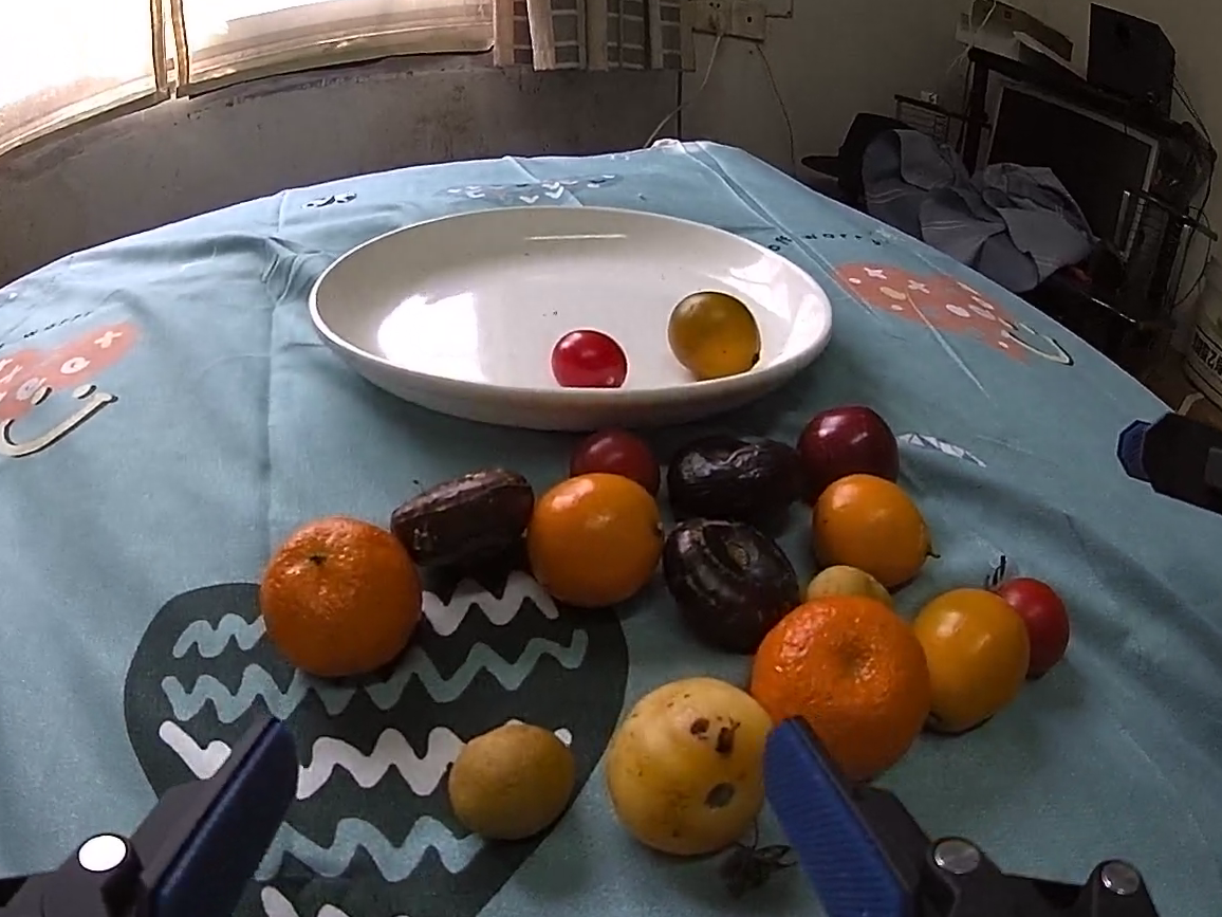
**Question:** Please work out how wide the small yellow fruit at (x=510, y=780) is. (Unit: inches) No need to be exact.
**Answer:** 1 in

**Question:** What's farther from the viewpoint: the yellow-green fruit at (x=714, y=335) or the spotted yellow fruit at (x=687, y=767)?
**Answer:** The yellow-green fruit

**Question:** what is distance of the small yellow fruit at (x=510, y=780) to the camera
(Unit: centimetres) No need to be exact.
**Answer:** 13 cm

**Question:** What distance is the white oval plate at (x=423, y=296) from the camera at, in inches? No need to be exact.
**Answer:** 13 in

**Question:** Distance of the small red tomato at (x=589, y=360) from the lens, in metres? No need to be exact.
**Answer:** 0.24 m

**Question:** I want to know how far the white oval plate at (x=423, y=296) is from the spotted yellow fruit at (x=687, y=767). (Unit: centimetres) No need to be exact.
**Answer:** 30 cm

